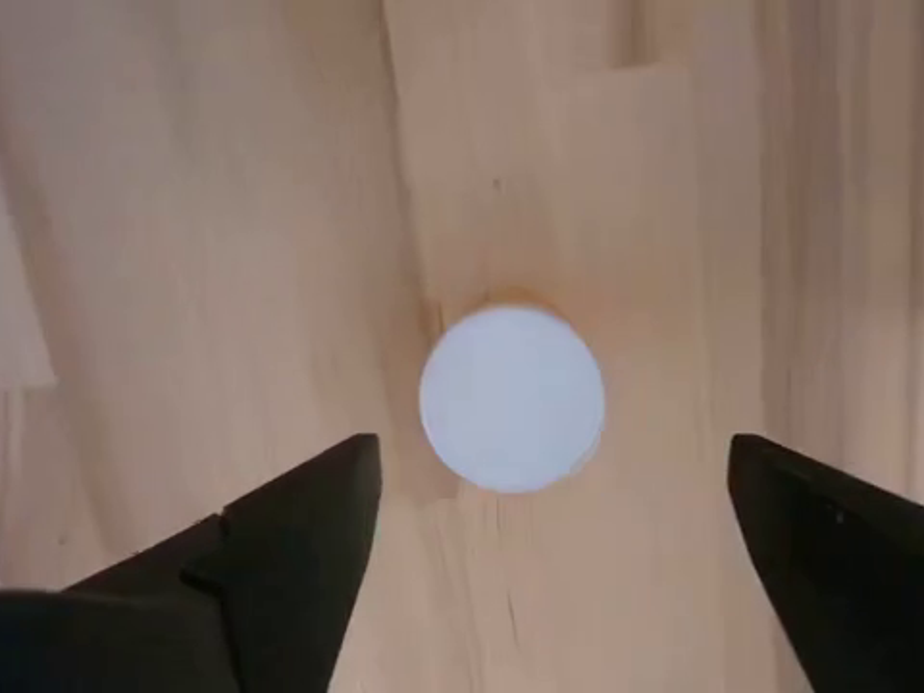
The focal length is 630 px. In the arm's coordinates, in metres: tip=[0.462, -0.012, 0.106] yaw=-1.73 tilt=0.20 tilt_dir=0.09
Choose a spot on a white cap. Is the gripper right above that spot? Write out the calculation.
White cap: at (511, 391)
Spot straight below the gripper: (556, 400)
Gap right in the image ≈ -0.011 m
Gap up in the image ≈ 0.002 m
Image right, in the arm's axes = (cos(yaw), sin(yaw)) = (cos(-1.73), sin(-1.73)) = (-0.159, -0.987)
Image up, in the arm's axes = (-sin(yaw), cos(yaw)) = (0.987, -0.159)
Move = gap right * image right + gap up * image up = -0.011 * (-0.159, -0.987) + 0.002 * (0.987, -0.159) = (0.004, 0.011) m
New position = tip + move = (0.462, -0.012) + (0.004, 0.011) = (0.466, -0.001) m
Length of the move = sqrt(0.004^2 + 0.011^2) = 0.012 m
Lined up (within 0.02 m)? 0.012 < 0.02, so yes
